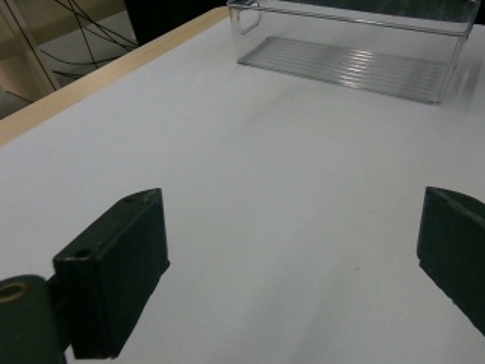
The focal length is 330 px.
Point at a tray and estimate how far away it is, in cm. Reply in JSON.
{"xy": [355, 46], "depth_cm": 35.2}
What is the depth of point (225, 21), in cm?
55.7
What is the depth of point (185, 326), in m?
0.189
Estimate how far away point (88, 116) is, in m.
0.363
